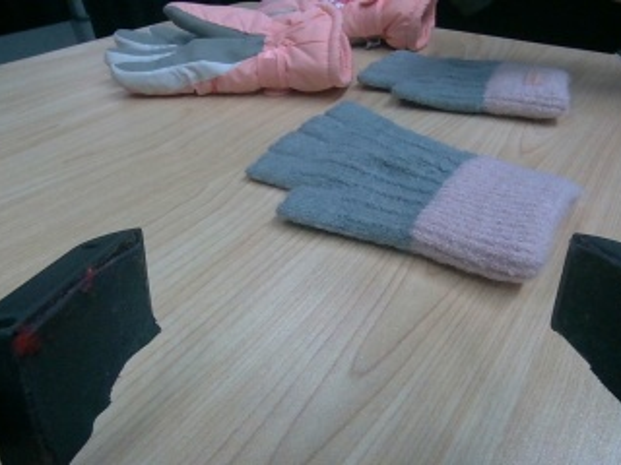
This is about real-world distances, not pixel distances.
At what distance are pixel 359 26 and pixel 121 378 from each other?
38.2 centimetres

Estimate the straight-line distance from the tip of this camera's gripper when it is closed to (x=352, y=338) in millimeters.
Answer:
51

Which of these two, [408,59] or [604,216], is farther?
[408,59]

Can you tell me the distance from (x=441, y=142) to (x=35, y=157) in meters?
0.25

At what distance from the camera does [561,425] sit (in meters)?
0.13

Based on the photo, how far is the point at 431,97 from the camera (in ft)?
0.99

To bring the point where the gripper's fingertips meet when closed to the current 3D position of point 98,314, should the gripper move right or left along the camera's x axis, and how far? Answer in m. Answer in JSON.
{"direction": "left", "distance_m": 0.049}

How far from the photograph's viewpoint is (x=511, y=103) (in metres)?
0.29

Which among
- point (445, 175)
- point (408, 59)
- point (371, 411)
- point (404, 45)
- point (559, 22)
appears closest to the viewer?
point (371, 411)

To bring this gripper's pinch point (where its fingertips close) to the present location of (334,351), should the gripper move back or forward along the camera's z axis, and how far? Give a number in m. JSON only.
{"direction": "forward", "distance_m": 0.036}

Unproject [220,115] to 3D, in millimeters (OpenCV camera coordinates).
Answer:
(-67, -87, 312)

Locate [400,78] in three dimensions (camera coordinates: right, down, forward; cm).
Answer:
(7.1, -12.2, 33.2)

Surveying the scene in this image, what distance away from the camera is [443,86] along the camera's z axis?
12.29 inches

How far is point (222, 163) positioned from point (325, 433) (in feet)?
0.57

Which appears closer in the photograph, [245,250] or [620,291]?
[620,291]

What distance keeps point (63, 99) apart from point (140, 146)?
126mm

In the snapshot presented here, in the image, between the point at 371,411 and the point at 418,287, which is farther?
the point at 418,287

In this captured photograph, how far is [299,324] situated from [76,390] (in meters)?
0.10

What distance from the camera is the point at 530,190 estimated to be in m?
0.19

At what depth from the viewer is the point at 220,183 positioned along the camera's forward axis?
0.781 ft

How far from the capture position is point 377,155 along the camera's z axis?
0.24 meters

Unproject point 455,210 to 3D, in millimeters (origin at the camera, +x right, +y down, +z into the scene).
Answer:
(64, -10, 186)

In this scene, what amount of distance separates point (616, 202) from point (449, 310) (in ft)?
0.41

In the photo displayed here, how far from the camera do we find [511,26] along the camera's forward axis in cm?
46.6

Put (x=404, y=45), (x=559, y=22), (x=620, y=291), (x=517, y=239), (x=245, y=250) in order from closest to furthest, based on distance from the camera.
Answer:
1. (x=620, y=291)
2. (x=517, y=239)
3. (x=245, y=250)
4. (x=404, y=45)
5. (x=559, y=22)

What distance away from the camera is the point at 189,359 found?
0.489ft

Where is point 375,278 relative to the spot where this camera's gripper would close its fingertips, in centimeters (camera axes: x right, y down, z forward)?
(1.7, 1.2, 6.4)
